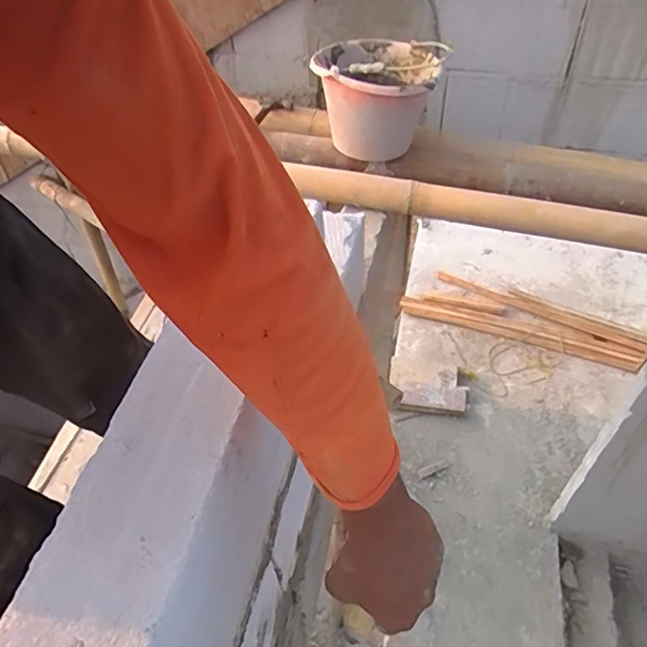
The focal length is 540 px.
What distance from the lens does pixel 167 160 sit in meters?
0.235

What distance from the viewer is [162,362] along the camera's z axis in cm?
45.2

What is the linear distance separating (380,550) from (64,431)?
99.1 centimetres

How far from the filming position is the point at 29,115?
0.208 meters

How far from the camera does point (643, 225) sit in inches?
43.30

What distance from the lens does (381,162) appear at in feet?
4.156

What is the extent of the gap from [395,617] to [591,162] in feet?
3.934

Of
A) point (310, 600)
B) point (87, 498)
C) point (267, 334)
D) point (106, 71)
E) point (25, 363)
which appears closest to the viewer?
point (106, 71)

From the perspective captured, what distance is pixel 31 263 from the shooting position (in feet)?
1.766

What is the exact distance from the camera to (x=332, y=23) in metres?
1.405

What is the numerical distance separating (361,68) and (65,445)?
3.301 ft

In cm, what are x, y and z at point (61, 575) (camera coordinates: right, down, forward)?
(-16.7, 16.0, 34.3)

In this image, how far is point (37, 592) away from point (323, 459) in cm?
19.7

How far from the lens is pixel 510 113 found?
1406mm

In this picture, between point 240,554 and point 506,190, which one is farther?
point 506,190

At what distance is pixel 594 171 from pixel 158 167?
4.154ft

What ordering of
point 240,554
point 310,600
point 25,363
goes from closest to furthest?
point 240,554 → point 25,363 → point 310,600

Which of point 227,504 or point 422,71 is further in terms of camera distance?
point 422,71

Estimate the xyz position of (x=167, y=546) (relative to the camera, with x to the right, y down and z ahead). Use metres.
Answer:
(-0.101, 0.145, 0.349)

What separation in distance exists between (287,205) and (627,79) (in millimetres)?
1420

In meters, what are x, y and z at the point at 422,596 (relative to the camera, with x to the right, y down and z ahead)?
(0.074, 0.206, 0.405)

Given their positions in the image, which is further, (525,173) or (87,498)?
(525,173)

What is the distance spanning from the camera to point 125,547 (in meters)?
0.352
